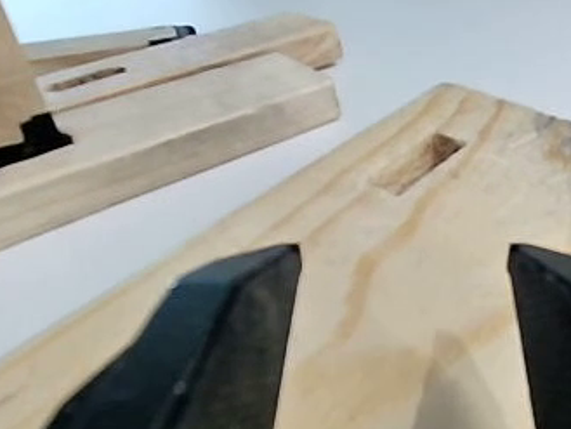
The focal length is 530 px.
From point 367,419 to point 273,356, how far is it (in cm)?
2.1

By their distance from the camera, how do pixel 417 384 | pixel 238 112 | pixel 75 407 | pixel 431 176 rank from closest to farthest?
pixel 75 407
pixel 417 384
pixel 431 176
pixel 238 112

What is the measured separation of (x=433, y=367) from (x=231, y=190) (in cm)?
11.2

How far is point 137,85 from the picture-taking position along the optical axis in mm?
226

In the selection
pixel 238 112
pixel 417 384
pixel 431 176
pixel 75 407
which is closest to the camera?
pixel 75 407

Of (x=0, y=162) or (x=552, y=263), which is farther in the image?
(x=0, y=162)

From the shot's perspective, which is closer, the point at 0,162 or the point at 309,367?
the point at 309,367

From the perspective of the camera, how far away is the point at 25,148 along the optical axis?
0.186m

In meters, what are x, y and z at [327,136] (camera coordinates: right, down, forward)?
(0.017, -0.032, 0.217)

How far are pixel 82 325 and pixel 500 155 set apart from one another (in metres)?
0.121

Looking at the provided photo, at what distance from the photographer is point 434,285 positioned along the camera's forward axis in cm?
11.6

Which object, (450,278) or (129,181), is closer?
(450,278)

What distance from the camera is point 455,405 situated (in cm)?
9.2

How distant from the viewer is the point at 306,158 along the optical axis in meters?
0.204

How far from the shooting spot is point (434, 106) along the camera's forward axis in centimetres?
18.3

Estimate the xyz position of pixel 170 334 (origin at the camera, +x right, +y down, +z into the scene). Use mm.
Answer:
(-14, 15, 70)

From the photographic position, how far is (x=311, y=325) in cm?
11.1

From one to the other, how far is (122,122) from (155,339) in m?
0.146

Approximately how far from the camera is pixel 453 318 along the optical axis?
0.108 m

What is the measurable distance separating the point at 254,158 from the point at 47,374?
4.57 inches

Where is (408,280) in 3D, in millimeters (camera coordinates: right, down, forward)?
(28, 15, 118)

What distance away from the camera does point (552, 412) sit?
0.071 m

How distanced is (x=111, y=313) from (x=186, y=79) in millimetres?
134
